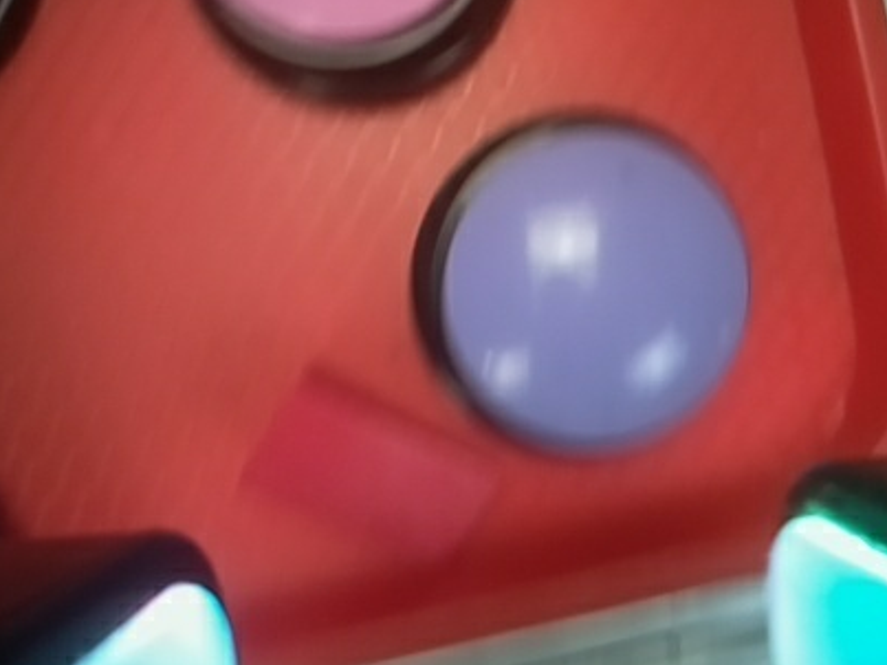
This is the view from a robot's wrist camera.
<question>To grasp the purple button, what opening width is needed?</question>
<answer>About 7.4 cm, judging by the image.</answer>
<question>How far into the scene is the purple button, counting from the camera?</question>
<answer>The camera is 16.0 cm from the purple button.</answer>
